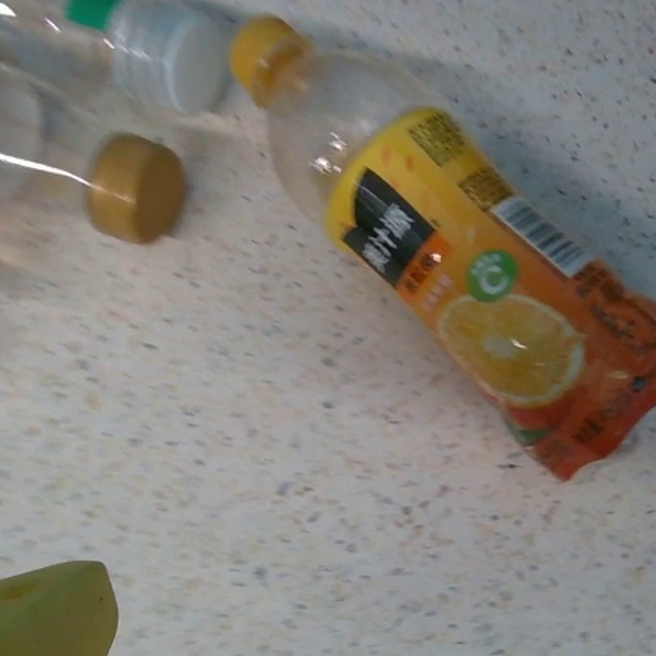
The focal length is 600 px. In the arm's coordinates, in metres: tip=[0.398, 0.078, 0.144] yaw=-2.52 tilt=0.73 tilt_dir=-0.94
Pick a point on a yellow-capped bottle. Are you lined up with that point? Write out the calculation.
Yellow-capped bottle: at (567, 349)
Where the gripper would land if lowered vertically: (407, 557)
Error right in the picture ≈ 0.048 m
Error up in the picture ≈ 0.059 m
Picture right, in the arm's axes = (cos(yaw), sin(yaw)) = (cos(-2.52), sin(-2.52)) = (-0.813, -0.582)
Picture up, in the arm's axes = (-sin(yaw), cos(yaw)) = (0.582, -0.813)
Move = error right · picture right + error up · picture up = 0.048 · (-0.813, -0.582) + 0.059 · (0.582, -0.813) = (-0.005, -0.076) m
New position = tip + move = (0.398, 0.078) + (-0.005, -0.076) = (0.393, 0.002) m
Distance to move = √((-0.005)² + (-0.076)²) = 0.076 m
Lined up (within 0.02 m)? 0.076 ≥ 0.02, so no
